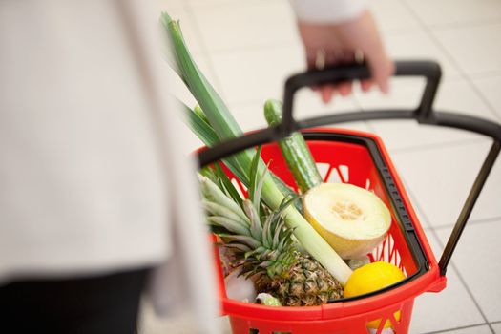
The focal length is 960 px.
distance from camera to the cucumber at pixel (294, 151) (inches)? It's roughly 52.5 inches from the lens.
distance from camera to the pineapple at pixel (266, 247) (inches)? It's roughly 48.7 inches from the lens.
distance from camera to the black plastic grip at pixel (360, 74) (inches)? It's roughly 37.2 inches from the lens.
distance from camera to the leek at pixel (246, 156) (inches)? It's roughly 50.1 inches from the lens.
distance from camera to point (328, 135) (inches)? It's roughly 54.4 inches from the lens.
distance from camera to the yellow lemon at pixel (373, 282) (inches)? It's roughly 48.1 inches from the lens.
